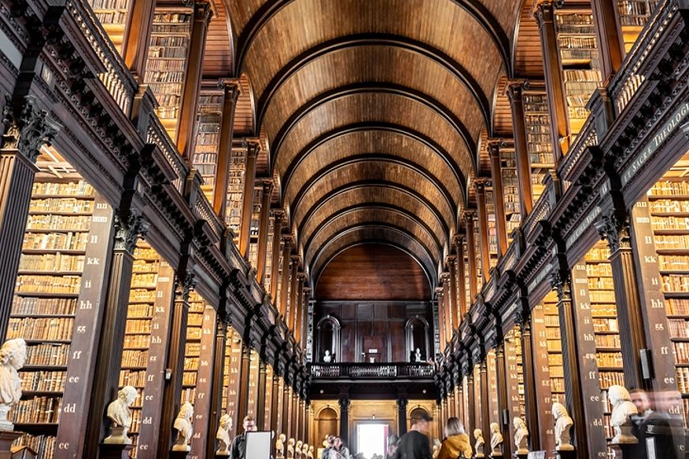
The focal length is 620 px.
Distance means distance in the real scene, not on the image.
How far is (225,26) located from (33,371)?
7829mm

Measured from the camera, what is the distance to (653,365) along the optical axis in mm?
6152

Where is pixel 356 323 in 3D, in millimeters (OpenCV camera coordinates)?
(567, 4222, 27962)

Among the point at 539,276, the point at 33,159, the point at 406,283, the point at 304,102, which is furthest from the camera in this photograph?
the point at 406,283

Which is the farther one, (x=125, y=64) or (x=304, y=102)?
(x=304, y=102)

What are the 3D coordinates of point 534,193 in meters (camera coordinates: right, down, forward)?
(3.66, -0.69, 11.76)

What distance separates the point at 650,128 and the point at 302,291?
65.1 ft

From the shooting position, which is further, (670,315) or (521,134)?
(521,134)

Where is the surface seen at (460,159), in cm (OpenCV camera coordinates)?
(363, -220, 1915)

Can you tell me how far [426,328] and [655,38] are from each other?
2286 centimetres

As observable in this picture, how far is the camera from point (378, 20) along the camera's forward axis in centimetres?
1561

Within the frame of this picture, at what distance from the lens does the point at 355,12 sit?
50.4 ft

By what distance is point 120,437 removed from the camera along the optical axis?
260 inches

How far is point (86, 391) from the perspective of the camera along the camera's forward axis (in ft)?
21.0

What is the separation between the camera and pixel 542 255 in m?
10.1

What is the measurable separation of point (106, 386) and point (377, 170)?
60.3 feet

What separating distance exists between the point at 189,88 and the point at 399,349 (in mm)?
20024

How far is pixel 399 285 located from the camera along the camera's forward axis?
2858cm

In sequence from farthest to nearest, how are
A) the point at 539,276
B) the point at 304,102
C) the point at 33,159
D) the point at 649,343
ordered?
1. the point at 304,102
2. the point at 539,276
3. the point at 649,343
4. the point at 33,159

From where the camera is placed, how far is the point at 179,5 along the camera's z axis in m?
10.7

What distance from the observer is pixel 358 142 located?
72.5 ft

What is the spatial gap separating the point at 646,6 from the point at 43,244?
8062 millimetres

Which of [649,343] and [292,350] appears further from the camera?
[292,350]
